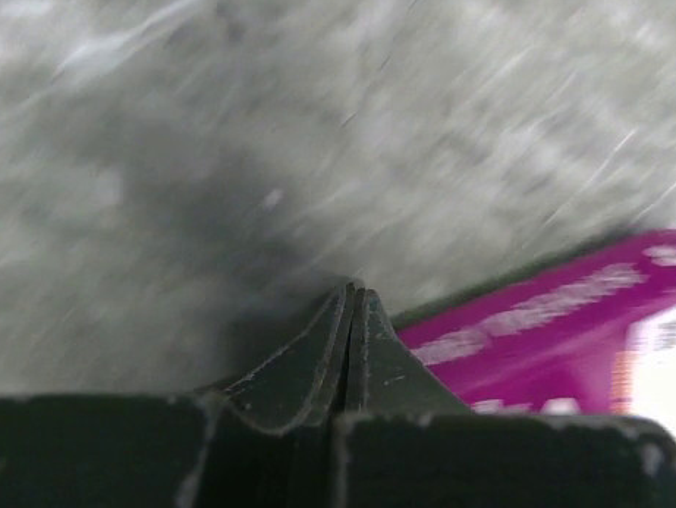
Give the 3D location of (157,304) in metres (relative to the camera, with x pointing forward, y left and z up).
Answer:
(0.135, 0.041, -0.011)

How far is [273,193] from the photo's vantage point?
0.132 metres

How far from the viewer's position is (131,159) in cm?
11.8

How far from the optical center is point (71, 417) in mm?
35

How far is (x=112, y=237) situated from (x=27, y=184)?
19mm

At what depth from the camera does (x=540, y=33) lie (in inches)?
5.37

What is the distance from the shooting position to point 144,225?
4.93 inches

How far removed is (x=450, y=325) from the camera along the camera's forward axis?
0.155 m

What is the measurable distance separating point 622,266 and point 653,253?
11 millimetres

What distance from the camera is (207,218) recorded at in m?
0.129

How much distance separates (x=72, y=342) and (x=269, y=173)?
0.189ft

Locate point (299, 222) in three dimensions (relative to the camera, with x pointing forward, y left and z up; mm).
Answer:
(138, 9, 8)

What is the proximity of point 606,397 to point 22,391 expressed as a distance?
148mm

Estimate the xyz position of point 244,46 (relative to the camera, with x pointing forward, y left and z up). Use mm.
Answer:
(115, 19, 42)

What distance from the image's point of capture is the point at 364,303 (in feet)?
0.421

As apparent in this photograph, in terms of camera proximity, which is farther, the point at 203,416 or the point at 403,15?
the point at 403,15

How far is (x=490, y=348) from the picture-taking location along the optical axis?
0.486 feet

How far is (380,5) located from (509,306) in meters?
0.086

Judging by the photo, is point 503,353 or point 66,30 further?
point 503,353

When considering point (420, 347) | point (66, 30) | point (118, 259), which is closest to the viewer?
point (66, 30)

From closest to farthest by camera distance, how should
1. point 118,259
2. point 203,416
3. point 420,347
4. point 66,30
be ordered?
point 203,416, point 66,30, point 118,259, point 420,347

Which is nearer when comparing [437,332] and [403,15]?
[403,15]
